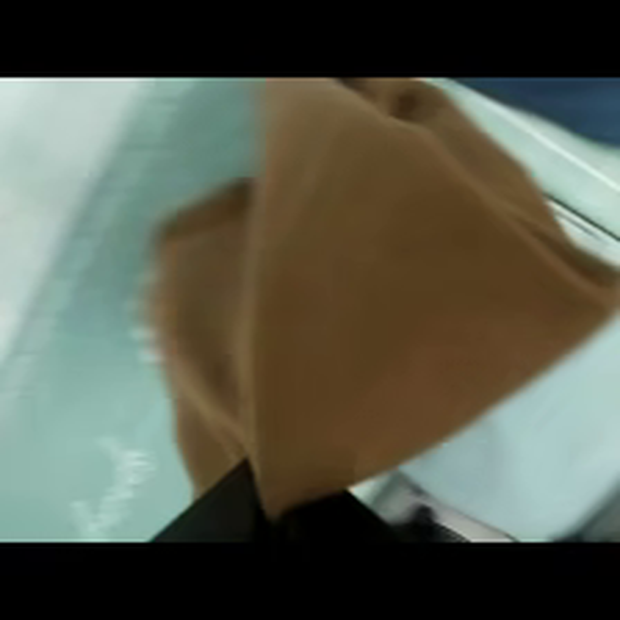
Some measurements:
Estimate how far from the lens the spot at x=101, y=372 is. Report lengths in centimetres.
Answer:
51.8 cm
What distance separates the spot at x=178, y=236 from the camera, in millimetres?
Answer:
471 mm
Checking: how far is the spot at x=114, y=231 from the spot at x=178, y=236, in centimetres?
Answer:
5.6 cm
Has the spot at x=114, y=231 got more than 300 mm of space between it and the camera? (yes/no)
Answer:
yes
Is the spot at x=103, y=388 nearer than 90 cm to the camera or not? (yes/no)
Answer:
yes
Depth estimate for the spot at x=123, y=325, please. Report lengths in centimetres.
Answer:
50.6 cm
